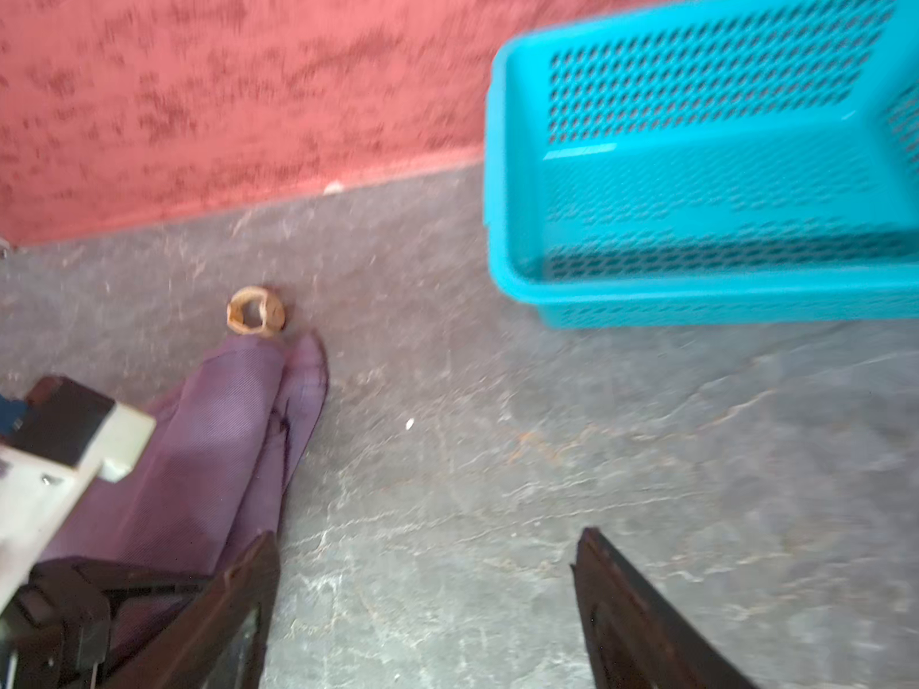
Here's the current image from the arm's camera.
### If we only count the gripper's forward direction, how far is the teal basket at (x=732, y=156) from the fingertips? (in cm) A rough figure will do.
33cm more.

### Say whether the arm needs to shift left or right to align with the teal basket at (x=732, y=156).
My answer: right.

